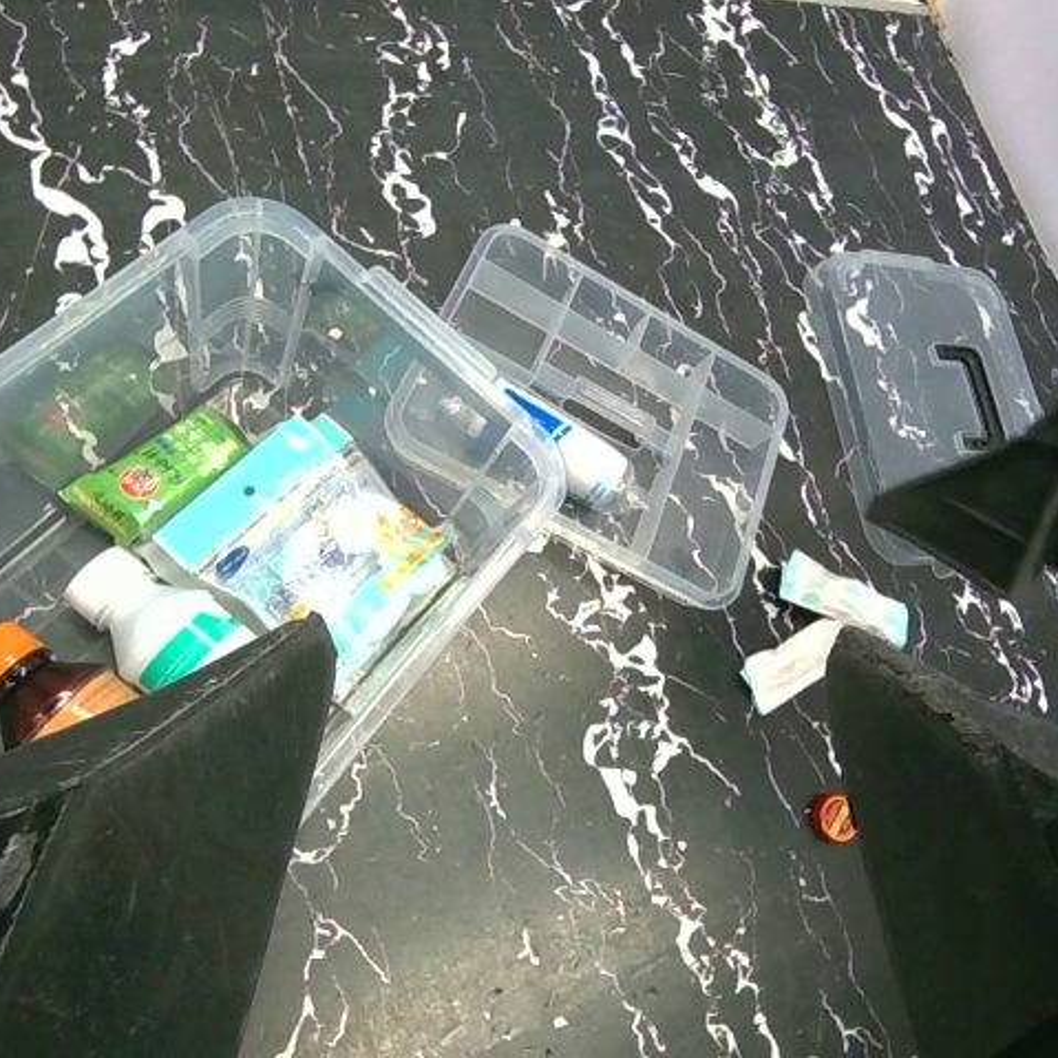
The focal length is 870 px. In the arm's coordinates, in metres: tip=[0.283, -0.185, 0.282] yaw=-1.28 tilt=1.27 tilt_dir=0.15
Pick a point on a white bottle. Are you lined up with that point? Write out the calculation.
White bottle: at (171, 632)
Spot straight below the gripper: (331, 779)
Gap right in the image: about -0.072 m
Gap up in the image: about 0.047 m
Image right, in the arm's axes = (cos(yaw), sin(yaw)) = (cos(-1.28), sin(-1.28)) = (0.287, -0.958)
Image up, in the arm's axes = (-sin(yaw), cos(yaw)) = (0.958, 0.287)
Move = gap right * image right + gap up * image up = -0.072 * (0.287, -0.958) + 0.047 * (0.958, 0.287) = (0.024, 0.082) m
New position = tip + move = (0.283, -0.185) + (0.024, 0.082) = (0.307, -0.103) m
Length of the move = sqrt(0.024^2 + 0.082^2) = 0.085 m
Lined up (within 0.02 m)? 0.085 >= 0.02, so no
